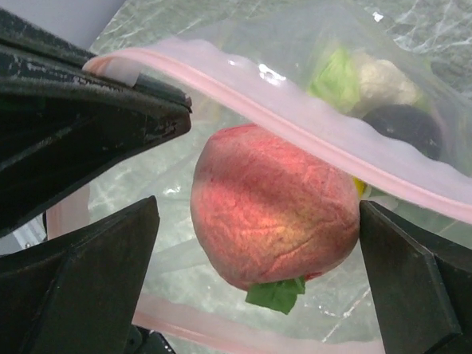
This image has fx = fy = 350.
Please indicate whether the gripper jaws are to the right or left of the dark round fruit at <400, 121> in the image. Left.
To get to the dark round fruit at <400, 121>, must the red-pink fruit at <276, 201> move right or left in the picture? Right.
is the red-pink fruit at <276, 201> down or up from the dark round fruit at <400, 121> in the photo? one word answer Down.
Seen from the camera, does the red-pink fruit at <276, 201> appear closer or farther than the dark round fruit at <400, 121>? Closer.
